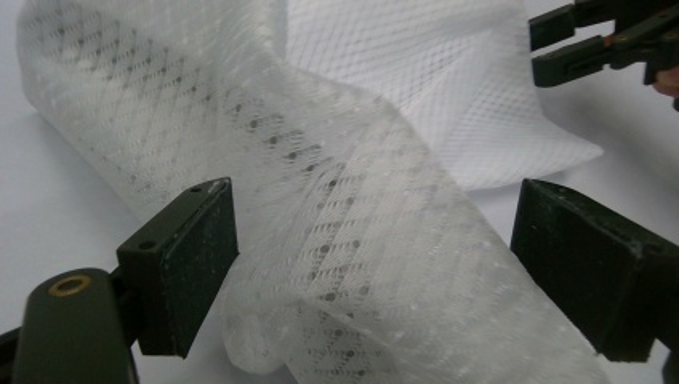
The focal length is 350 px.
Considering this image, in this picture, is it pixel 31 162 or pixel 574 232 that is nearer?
pixel 574 232

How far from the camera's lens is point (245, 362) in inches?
5.47

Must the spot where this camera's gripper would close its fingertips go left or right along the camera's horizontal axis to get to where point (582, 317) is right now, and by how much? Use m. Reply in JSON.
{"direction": "right", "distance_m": 0.043}

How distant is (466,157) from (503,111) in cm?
5.6

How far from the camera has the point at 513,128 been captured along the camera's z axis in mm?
270

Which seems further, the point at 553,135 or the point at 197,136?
the point at 553,135

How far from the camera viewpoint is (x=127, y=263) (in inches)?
2.59

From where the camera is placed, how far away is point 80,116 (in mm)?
163

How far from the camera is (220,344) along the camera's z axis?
15.6cm

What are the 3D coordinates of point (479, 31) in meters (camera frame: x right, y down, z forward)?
(0.097, -0.112, 0.241)

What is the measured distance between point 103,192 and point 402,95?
17.7 centimetres

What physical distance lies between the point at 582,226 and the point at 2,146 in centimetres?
22.7

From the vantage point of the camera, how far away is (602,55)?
0.224 meters

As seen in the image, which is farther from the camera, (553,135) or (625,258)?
(553,135)

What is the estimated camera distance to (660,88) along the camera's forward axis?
0.254 metres

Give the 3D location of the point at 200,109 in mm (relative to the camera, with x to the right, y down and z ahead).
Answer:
(-62, -37, 154)

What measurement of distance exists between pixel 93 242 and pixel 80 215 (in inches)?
0.58

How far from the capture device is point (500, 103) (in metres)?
0.264

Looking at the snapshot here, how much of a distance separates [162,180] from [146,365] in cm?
7.9

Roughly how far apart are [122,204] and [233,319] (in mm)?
90

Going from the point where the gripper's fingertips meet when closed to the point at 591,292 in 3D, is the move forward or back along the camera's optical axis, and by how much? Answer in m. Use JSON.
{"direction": "back", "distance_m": 0.038}

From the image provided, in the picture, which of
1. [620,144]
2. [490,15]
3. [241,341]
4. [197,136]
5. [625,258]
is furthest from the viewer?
[620,144]

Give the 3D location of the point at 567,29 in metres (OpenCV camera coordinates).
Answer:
(0.174, -0.124, 0.263)

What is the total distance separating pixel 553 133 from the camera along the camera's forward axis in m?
0.284

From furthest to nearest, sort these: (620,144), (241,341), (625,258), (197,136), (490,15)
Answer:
(620,144)
(490,15)
(197,136)
(241,341)
(625,258)

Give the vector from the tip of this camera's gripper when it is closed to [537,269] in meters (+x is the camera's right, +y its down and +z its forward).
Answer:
(0.042, 0.018, -0.022)

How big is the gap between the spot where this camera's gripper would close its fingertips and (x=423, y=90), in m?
0.145
